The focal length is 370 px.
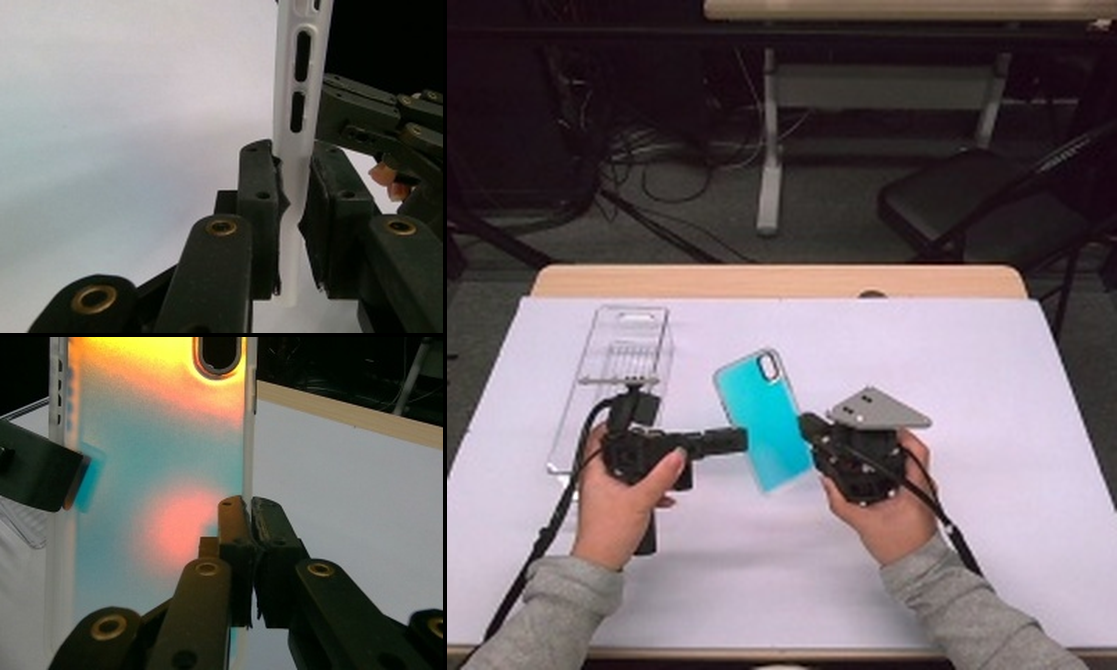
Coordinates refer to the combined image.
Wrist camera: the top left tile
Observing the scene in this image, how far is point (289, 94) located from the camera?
90 mm

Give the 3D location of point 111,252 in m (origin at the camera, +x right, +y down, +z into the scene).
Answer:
(-0.060, 0.047, 0.209)

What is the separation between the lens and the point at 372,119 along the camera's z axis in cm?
14.9

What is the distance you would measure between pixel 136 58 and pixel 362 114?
20.0 cm

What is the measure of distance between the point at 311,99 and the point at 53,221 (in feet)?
0.52

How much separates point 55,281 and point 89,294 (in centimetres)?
13.9

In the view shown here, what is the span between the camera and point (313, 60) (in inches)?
3.36

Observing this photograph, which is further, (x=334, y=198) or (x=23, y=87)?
(x=23, y=87)

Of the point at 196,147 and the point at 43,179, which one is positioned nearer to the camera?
the point at 43,179

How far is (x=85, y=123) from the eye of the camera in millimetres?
238

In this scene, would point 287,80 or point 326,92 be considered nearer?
point 287,80

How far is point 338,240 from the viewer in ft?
0.27

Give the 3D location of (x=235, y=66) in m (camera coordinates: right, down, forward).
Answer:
(0.015, -0.102, 0.382)

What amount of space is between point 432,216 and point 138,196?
0.17m

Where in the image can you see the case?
[299, 97]

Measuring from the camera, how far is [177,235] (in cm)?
24.1

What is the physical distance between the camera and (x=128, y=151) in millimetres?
248

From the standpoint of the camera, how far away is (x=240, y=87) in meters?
0.37
